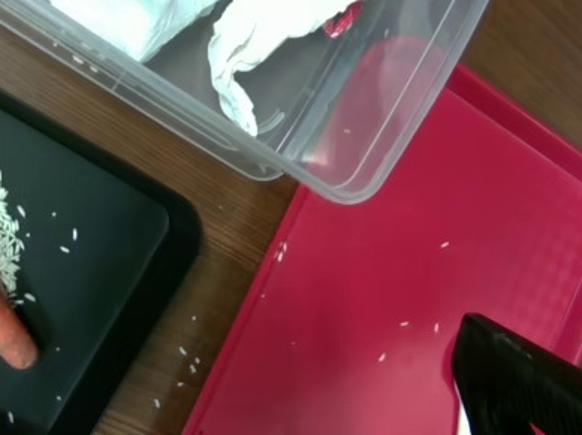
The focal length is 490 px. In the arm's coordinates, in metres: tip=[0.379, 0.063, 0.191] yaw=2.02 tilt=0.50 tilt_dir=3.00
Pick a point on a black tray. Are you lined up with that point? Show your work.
Black tray: pixel (103, 287)
Spot straight below the gripper: (119, 208)
Gap right in the picture: about -0.010 m
Gap up in the picture: about -0.048 m
Picture right, in the arm's axes = (cos(yaw), sin(yaw)) = (cos(2.02), sin(2.02)) = (-0.434, 0.901)
Picture up, in the arm's axes = (-sin(yaw), cos(yaw)) = (-0.901, -0.434)
Move = gap right * picture right + gap up * picture up = -0.010 * (-0.434, 0.901) + (-0.048) * (-0.901, -0.434) = (0.048, 0.012) m
Target = tip + move = (0.379, 0.063) + (0.048, 0.012) = (0.427, 0.075) m
Length of the move = sqrt(0.048^2 + 0.012^2) = 0.049 m
Lined up (within 0.02 m)? 0.049 >= 0.02, so no
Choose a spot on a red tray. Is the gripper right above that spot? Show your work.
Red tray: pixel (488, 233)
Spot straight below the gripper: (119, 208)
Gap right in the picture: about 0.279 m
Gap up in the picture: about -0.028 m
Picture right, in the arm's axes = (cos(yaw), sin(yaw)) = (cos(2.02), sin(2.02)) = (-0.434, 0.901)
Picture up, in the arm's axes = (-sin(yaw), cos(yaw)) = (-0.901, -0.434)
Move = gap right * picture right + gap up * picture up = 0.279 * (-0.434, 0.901) + (-0.028) * (-0.901, -0.434) = (-0.096, 0.264) m
Target = tip + move = (0.379, 0.063) + (-0.096, 0.264) = (0.283, 0.327) m
Length of the move = sqrt((-0.096)^2 + 0.264^2) = 0.281 m
Lined up (within 0.02 m)? 0.281 >= 0.02, so no
